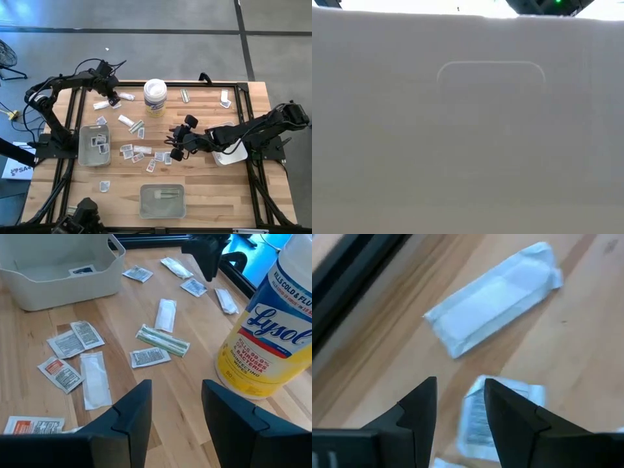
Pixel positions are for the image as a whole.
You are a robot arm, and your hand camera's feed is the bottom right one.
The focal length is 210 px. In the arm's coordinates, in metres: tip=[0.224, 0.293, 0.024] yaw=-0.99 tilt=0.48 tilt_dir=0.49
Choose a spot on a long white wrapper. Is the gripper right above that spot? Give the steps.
Long white wrapper: at (496, 299)
Going straight down, the gripper lands at: (461, 388)
Gap right in the picture ≈ 0.022 m
Gap up in the picture ≈ 0.053 m
Picture right, in the arm's axes = (cos(yaw), sin(yaw)) = (cos(-0.99), sin(-0.99)) = (0.549, -0.836)
Picture up, in the arm's axes = (-sin(yaw), cos(yaw)) = (0.836, 0.549)
Move = gap right × picture right + gap up × picture up = 0.022 × (0.549, -0.836) + 0.053 × (0.836, 0.549) = (0.056, 0.011) m
New position = tip + move = (0.224, 0.293) + (0.056, 0.011) = (0.280, 0.304) m
Length of the move = √(0.056² + 0.011²) = 0.057 m
Lined up (within 0.02 m)? 0.057 ≥ 0.02, so no
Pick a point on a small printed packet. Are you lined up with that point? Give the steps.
Small printed packet: at (477, 423)
Going straight down, the gripper lands at: (461, 388)
Gap right in the picture ≈ 0.010 m
Gap up in the picture ≈ -0.021 m
Picture right, in the arm's axes = (cos(yaw), sin(yaw)) = (cos(-0.99), sin(-0.99)) = (0.549, -0.836)
Picture up, in the arm's axes = (-sin(yaw), cos(yaw)) = (0.836, 0.549)
Move = gap right × picture right + gap up × picture up = 0.010 × (0.549, -0.836) + (-0.021) × (0.836, 0.549) = (-0.012, -0.020) m
New position = tip + move = (0.224, 0.293) + (-0.012, -0.020) = (0.212, 0.273) m
Length of the move = √((-0.012)² + (-0.020)²) = 0.023 m
Lined up (within 0.02 m)? 0.023 ≥ 0.02, so no
